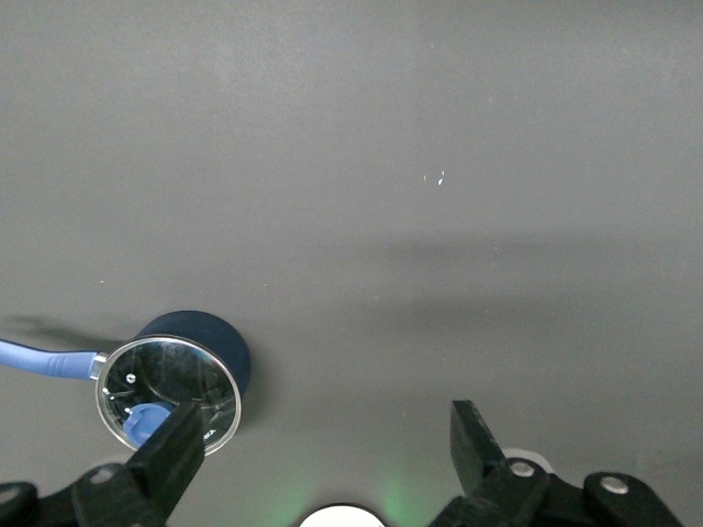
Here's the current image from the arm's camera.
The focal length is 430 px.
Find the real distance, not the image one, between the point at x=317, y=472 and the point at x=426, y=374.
23.2 cm

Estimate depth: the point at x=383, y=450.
63.3 cm

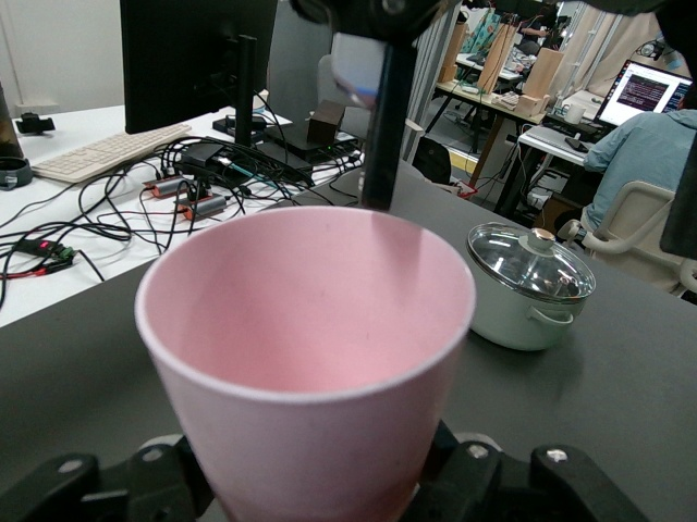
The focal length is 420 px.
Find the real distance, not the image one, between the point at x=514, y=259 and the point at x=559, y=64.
206.2 cm

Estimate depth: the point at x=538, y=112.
239.7 cm

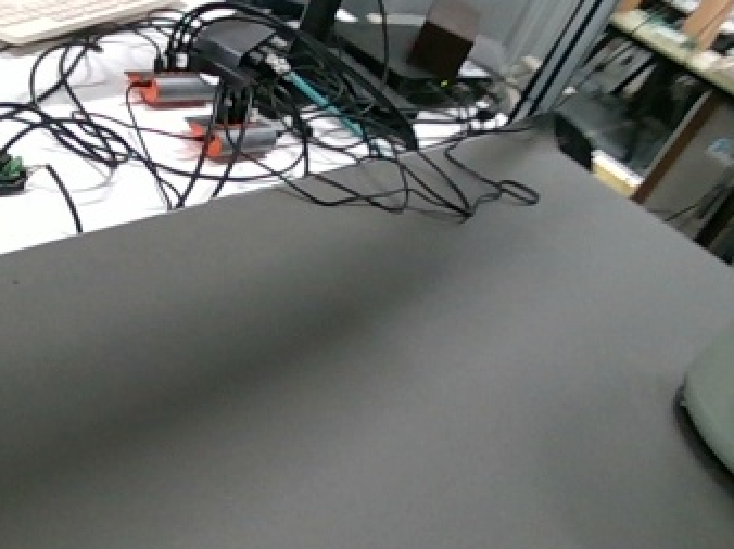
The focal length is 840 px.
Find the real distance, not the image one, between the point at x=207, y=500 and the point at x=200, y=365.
12.9 cm

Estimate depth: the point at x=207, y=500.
53.1 cm

